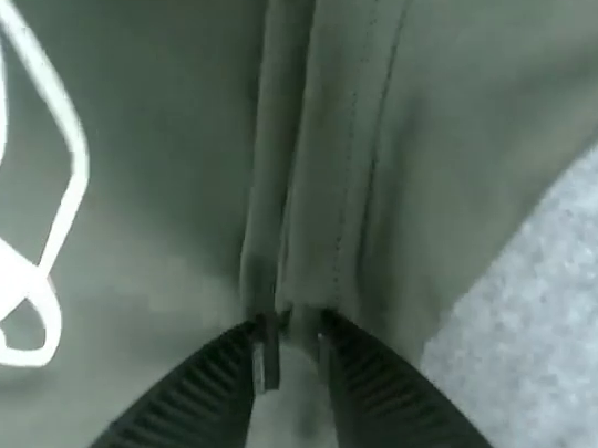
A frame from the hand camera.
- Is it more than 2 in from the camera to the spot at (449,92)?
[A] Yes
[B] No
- [A] Yes
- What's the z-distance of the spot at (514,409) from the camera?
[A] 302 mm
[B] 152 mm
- [B] 152 mm
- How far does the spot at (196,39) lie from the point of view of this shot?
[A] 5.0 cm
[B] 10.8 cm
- [B] 10.8 cm
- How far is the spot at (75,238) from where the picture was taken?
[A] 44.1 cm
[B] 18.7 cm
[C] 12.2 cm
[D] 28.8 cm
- [C] 12.2 cm
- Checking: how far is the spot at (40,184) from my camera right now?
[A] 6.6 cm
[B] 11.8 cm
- [B] 11.8 cm
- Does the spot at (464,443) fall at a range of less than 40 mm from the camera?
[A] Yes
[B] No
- [B] No
